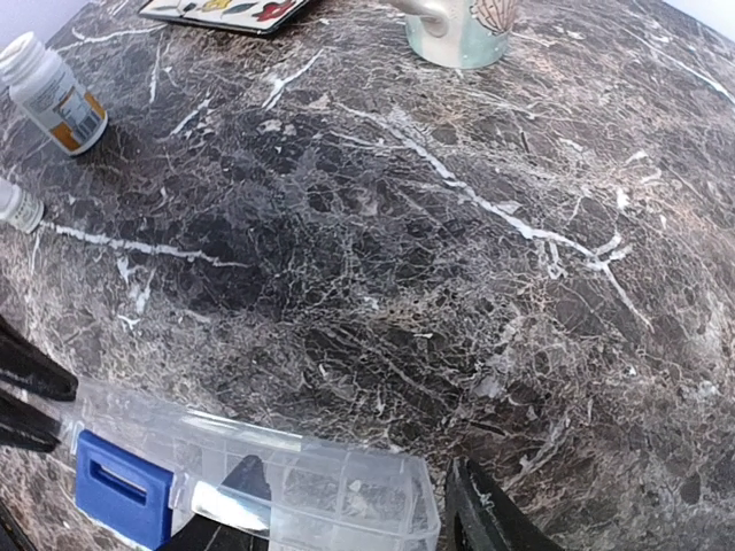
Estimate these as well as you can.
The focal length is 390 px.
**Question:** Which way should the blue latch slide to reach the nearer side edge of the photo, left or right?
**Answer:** left

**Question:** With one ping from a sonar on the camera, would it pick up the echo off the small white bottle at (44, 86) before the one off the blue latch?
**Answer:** no

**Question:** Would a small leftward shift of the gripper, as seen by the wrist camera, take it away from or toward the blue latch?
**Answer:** toward

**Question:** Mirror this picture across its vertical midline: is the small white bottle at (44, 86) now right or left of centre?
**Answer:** right

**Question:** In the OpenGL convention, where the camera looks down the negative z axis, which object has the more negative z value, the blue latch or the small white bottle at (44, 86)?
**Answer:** the small white bottle

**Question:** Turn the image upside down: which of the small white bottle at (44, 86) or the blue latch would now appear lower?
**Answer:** the small white bottle

